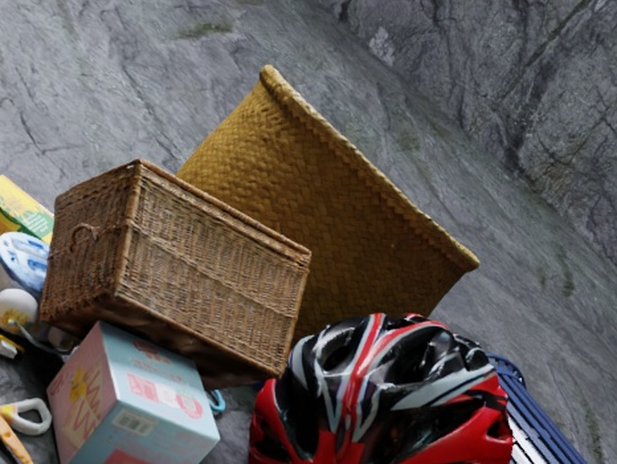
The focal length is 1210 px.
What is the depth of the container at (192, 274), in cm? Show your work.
Endpoints: (53, 227), (297, 322)
Real size ≈ 20.7 cm
Size in pixels = √((297 - 53)² + (322 - 227)²) = 262 px
Distance from the camera = focal length · real size / size in pixels = 1210 · 20.7 / 262 = 95.6 cm
